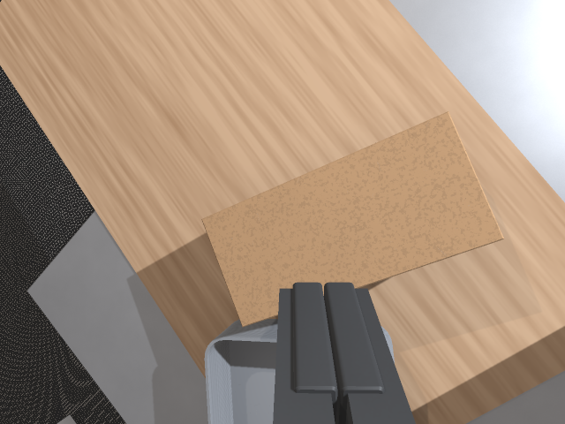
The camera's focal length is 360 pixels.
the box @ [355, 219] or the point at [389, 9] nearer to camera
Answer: box @ [355, 219]
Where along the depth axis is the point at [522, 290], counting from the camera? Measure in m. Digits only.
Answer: 0.259
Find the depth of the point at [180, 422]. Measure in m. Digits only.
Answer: 0.336
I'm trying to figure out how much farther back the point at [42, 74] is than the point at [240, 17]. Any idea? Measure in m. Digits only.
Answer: 0.055
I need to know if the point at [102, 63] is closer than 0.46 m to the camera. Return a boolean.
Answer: True
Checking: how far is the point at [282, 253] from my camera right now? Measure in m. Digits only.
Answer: 0.236
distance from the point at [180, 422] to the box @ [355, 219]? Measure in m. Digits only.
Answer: 0.264
